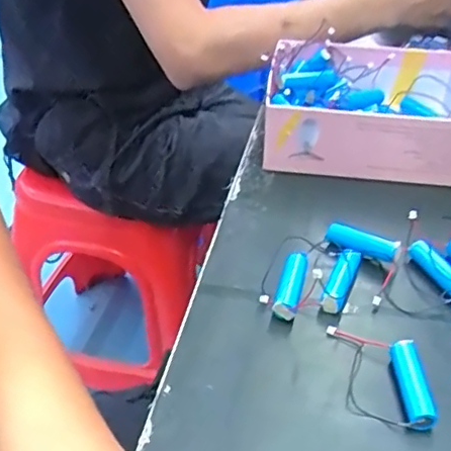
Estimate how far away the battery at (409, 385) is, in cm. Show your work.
Opposite edges: (399, 340), (425, 430)
Real size ≈ 5.0 cm
Size in the image = √((425 − 399)² + (430 − 340)²) = 94 px
Focal length ≈ 610 px
Distance from the camera = focal length × real size / size in the image = 610 × 5.0 / 94 = 32.4 cm
